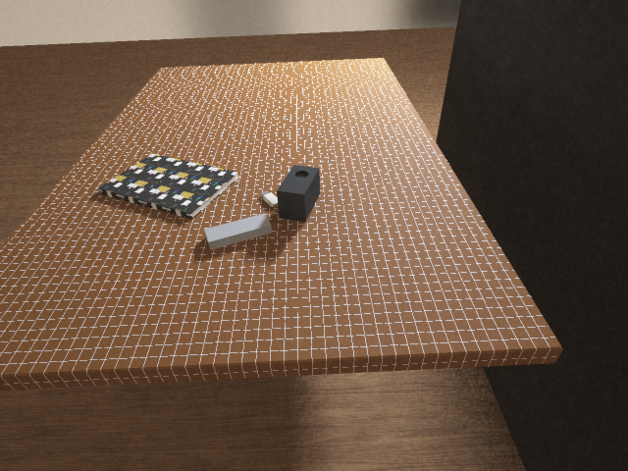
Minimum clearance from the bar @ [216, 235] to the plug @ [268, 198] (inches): 1.4
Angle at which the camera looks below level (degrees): 39
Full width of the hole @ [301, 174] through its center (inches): 0.9
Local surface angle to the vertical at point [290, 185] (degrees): 90
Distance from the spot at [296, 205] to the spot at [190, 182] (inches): 8.7
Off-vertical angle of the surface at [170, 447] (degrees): 90
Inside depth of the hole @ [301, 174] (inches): 0.2
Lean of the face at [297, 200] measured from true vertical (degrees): 0
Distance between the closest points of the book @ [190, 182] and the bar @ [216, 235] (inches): 2.2
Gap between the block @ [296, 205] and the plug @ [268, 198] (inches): 0.4
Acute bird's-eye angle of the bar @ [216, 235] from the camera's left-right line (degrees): 23
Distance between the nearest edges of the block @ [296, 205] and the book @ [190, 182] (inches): 4.6
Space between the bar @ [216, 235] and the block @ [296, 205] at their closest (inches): 0.9
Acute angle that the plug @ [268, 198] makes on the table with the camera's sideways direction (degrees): 56
